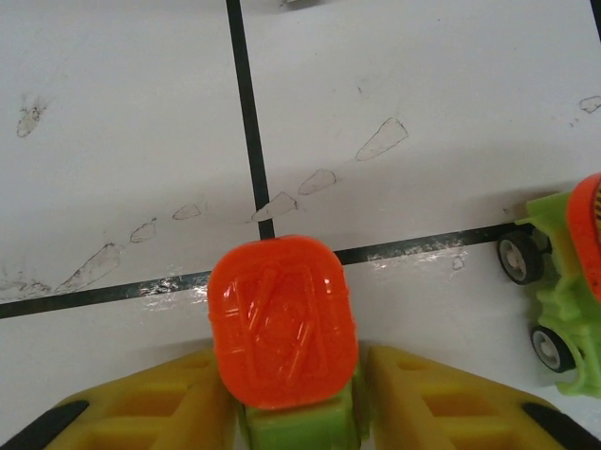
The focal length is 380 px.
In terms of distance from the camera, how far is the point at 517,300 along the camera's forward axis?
9.6 cm

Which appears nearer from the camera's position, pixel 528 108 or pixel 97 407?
pixel 97 407

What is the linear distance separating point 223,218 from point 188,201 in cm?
1.1

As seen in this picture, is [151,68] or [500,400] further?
[151,68]

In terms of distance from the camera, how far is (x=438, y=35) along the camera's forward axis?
0.341 feet

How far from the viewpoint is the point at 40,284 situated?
0.100 m

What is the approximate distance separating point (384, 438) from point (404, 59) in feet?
0.311

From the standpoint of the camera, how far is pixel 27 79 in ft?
0.348

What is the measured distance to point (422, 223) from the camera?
99 millimetres

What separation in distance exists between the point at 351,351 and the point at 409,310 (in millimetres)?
37

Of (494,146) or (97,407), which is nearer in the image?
(97,407)

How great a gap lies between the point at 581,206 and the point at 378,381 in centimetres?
5.4

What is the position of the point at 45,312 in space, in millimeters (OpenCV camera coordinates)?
(-68, 23, 99)

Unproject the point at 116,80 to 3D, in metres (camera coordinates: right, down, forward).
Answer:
(-0.052, -0.041, 0.105)

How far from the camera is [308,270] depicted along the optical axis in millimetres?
65

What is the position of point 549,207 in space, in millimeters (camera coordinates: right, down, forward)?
(56, -4, 84)

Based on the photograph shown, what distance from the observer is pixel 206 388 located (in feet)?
0.225

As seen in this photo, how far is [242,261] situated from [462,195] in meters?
0.064

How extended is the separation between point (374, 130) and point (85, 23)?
8.9 cm

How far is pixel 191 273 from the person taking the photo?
9.9 centimetres

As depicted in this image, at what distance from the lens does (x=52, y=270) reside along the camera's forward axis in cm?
10.0
